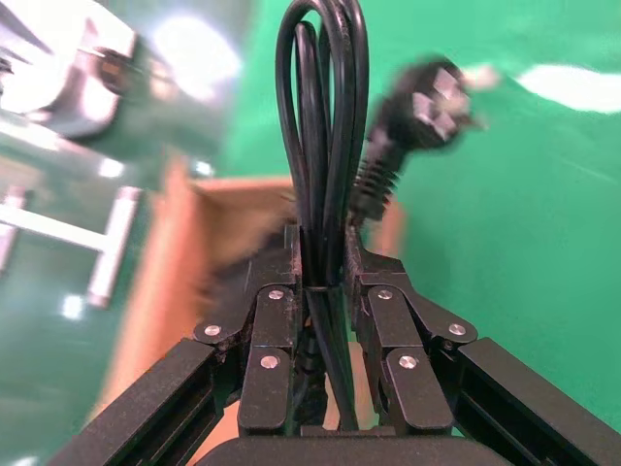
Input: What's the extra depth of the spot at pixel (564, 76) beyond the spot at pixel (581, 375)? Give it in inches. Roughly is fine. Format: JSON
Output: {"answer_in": 2}
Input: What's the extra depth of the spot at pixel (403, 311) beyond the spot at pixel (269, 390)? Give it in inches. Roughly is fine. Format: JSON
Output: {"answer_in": 1}
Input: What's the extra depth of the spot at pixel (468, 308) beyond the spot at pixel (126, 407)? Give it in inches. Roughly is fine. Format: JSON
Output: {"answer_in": 8}
